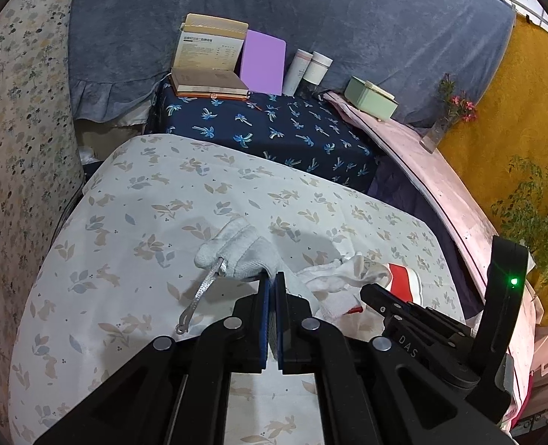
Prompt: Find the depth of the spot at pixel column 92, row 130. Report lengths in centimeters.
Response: 57 cm.

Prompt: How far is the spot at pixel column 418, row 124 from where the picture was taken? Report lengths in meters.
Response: 1.06 m.

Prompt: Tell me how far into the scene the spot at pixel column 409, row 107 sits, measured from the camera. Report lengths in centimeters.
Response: 96 cm.

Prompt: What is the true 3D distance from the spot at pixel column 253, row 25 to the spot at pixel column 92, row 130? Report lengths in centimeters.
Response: 67 cm.

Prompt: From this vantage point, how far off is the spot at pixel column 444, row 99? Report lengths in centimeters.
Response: 80 cm.

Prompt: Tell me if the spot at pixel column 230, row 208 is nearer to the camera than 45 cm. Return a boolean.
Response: True

